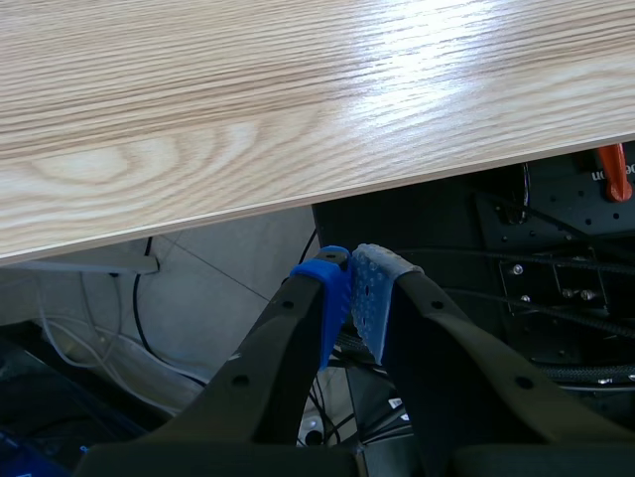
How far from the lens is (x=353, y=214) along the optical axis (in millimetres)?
391

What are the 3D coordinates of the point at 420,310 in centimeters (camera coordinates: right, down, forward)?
(2.2, 1.4, 8.7)

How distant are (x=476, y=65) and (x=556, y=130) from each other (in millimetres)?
44

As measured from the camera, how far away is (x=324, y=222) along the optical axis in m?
0.390

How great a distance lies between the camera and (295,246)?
892 millimetres

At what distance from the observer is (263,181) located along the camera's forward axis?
0.155 meters

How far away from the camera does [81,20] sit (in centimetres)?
15.6

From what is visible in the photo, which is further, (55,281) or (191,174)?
(55,281)

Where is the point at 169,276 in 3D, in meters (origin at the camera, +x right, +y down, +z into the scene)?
(-0.341, 0.068, 0.877)

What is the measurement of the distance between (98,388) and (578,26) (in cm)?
92.8

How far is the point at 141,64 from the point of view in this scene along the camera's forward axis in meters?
0.156

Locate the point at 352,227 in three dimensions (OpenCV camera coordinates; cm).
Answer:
(3.2, -2.0, 39.0)

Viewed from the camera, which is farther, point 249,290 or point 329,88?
point 249,290

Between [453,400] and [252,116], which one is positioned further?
[252,116]

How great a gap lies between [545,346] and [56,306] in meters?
0.944

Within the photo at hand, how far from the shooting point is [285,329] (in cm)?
8.0

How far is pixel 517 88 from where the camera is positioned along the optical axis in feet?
0.537

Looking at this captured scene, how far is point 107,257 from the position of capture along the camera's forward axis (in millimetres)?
673

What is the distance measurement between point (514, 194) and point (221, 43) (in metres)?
0.316

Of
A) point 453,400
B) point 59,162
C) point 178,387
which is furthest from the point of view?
point 178,387

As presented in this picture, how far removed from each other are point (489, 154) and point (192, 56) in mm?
128

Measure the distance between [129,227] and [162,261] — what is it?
0.782 m

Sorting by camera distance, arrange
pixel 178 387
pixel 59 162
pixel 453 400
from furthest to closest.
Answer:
pixel 178 387, pixel 59 162, pixel 453 400
